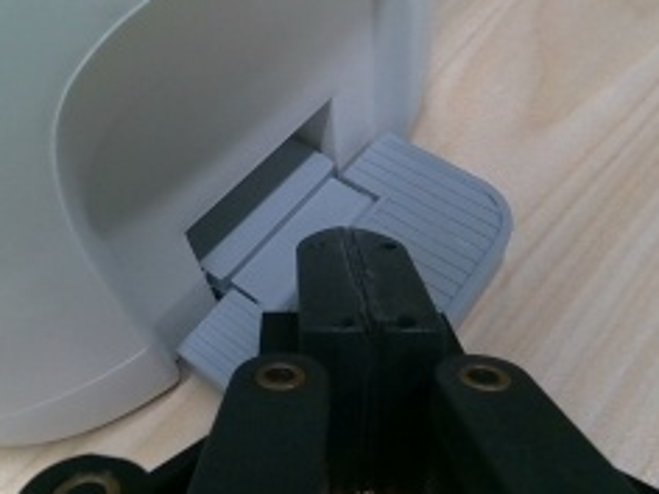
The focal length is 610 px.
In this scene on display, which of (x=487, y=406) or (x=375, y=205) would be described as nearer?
(x=487, y=406)

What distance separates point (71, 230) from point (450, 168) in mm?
83

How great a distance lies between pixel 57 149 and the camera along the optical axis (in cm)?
6.9

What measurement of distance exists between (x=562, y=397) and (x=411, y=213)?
4.5 cm

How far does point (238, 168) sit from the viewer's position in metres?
0.10

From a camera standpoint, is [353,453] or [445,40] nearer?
[353,453]

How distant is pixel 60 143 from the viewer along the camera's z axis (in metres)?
0.07

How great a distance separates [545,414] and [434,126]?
0.11m

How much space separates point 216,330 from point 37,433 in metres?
0.04

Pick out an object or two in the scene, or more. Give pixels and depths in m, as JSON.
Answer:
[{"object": "grey ribbed pedal", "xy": [431, 205], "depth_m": 0.128}]

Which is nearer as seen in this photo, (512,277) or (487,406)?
(487,406)

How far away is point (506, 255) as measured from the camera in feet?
0.43

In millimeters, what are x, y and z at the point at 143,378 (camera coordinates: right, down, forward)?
(-35, 24, 111)

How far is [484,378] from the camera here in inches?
2.79

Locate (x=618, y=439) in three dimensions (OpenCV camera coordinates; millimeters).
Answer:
(50, 34, 108)

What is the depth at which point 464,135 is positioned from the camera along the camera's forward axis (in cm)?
15.5

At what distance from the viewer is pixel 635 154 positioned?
14.6cm

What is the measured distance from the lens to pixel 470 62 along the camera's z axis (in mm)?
172
